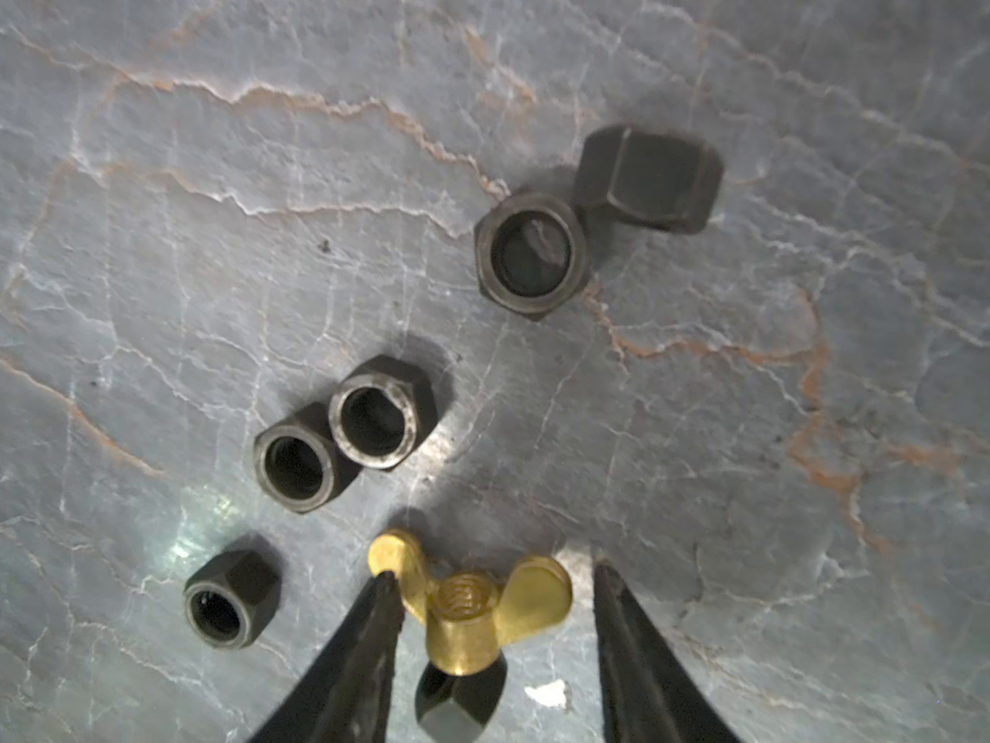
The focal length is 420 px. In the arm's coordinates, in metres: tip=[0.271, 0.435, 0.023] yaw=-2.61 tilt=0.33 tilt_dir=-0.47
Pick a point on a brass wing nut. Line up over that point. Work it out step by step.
Brass wing nut: pixel (466, 612)
Spot straight below the gripper: (507, 604)
Gap right in the image ~ -0.009 m
Gap up in the image ~ -0.002 m
Image right, in the arm's axes = (cos(yaw), sin(yaw)) = (cos(-2.61), sin(-2.61)) = (-0.862, -0.507)
Image up, in the arm's axes = (-sin(yaw), cos(yaw)) = (0.507, -0.862)
Move = gap right * image right + gap up * image up = -0.009 * (-0.862, -0.507) + (-0.002) * (0.507, -0.862) = (0.007, 0.006) m
Target = tip + move = (0.271, 0.435) + (0.007, 0.006) = (0.278, 0.441) m
Distance to move = sqrt(0.007**2 + 0.006**2) = 0.009 m
Already lined up (within 0.02 m)? 0.009 < 0.02, so yes
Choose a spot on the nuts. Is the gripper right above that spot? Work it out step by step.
Nuts: pixel (372, 412)
Spot straight below the gripper: (507, 604)
Gap right in the image ~ -0.034 m
Gap up in the image ~ 0.037 m
Image right, in the arm's axes = (cos(yaw), sin(yaw)) = (cos(-2.61), sin(-2.61)) = (-0.862, -0.507)
Image up, in the arm's axes = (-sin(yaw), cos(yaw)) = (0.507, -0.862)
Move = gap right * image right + gap up * image up = -0.034 * (-0.862, -0.507) + 0.037 * (0.507, -0.862) = (0.048, -0.015) m
Target = tip + move = (0.271, 0.435) + (0.048, -0.015) = (0.319, 0.420) m
Distance to move = sqrt(0.048**2 + (-0.015)**2) = 0.050 m
Lined up (within 0.02 m)? 0.050 >= 0.02, so no
